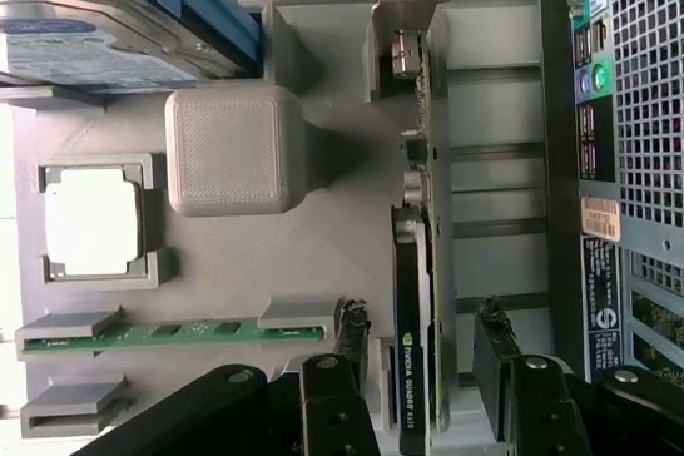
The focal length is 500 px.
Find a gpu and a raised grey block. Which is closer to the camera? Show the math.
Gpu: at (416, 246), depth ~ 17.6 cm
Raised grey block: at (232, 149), depth ~ 10.9 cm
Depths: 10.9 < 17.6
Closer: raised grey block
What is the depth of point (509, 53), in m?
0.255
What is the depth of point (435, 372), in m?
0.178
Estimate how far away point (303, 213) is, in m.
0.248
